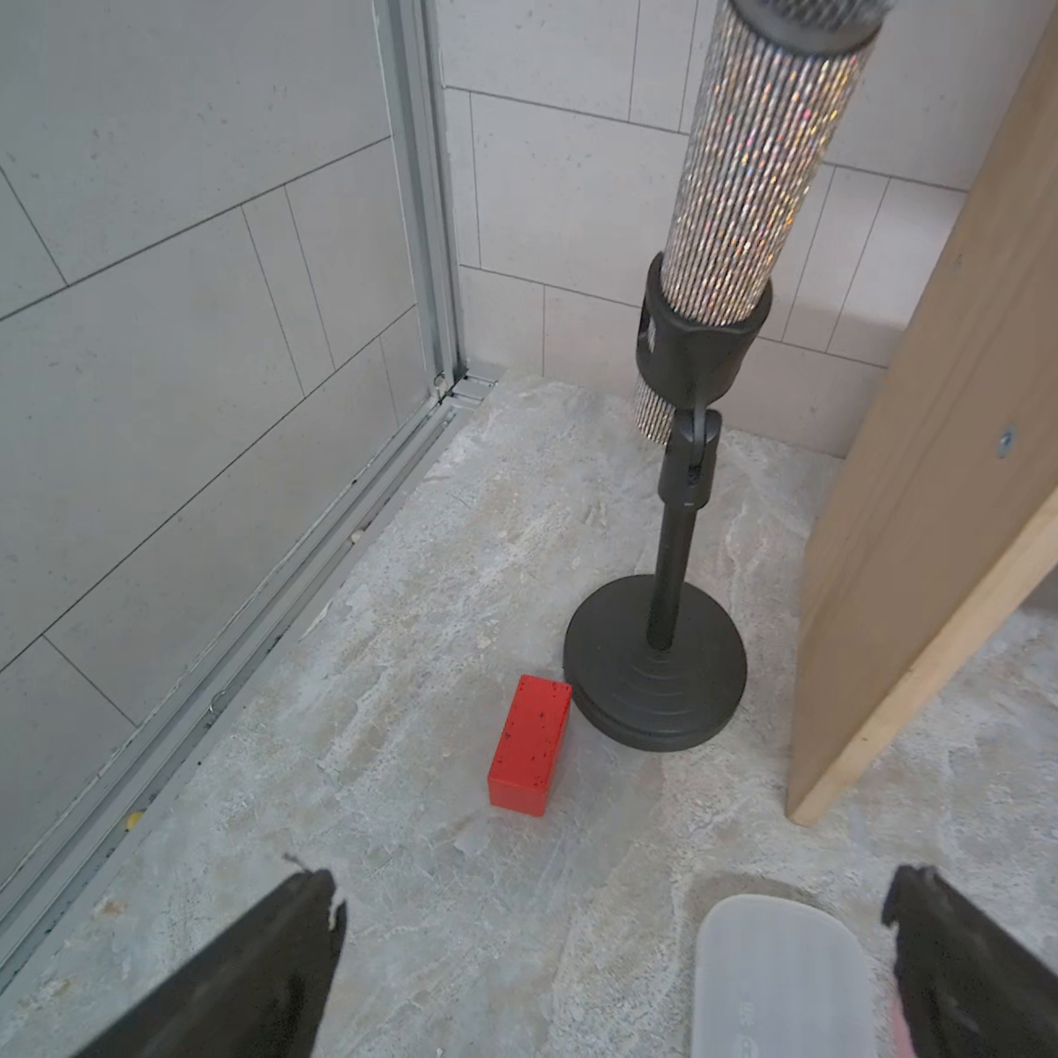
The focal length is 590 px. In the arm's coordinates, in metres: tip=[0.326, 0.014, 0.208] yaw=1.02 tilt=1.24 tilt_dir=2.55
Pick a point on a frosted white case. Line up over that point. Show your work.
Frosted white case: at (784, 971)
Where the gripper would land: (564, 1055)
Error right in the image ≈ 0.095 m
Error up in the image ≈ 0.028 m
Image right, in the arm's axes = (cos(yaw), sin(yaw)) = (cos(1.02), sin(1.02)) = (0.523, 0.852)
Image up, in the arm's axes = (-sin(yaw), cos(yaw)) = (-0.852, 0.523)
Move = error right · image right + error up · image up = 0.095 · (0.523, 0.852) + 0.028 · (-0.852, 0.523) = (0.026, 0.096) m
New position = tip + move = (0.326, 0.014) + (0.026, 0.096) = (0.352, 0.110) m
Length of the move = √(0.026² + 0.096²) = 0.099 m
Already lined up (within 0.02 m)? 0.099 ≥ 0.02, so no
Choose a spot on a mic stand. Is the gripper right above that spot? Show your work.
Mic stand: at (654, 677)
Where the gripper would land: (564, 1055)
Error right in the image ≈ 0.040 m
Error up in the image ≈ 0.155 m
Image right, in the arm's axes = (cos(yaw), sin(yaw)) = (cos(1.02), sin(1.02)) = (0.523, 0.852)
Image up, in the arm's axes = (-sin(yaw), cos(yaw)) = (-0.852, 0.523)
Move = error right · image right + error up · image up = 0.040 · (0.523, 0.852) + 0.155 · (-0.852, 0.523) = (-0.111, 0.115) m
New position = tip + move = (0.326, 0.014) + (-0.111, 0.115) = (0.215, 0.129) m
Length of the move = √((-0.111)² + 0.115²) = 0.160 m
Lined up (within 0.02 m)? 0.160 ≥ 0.02, so no
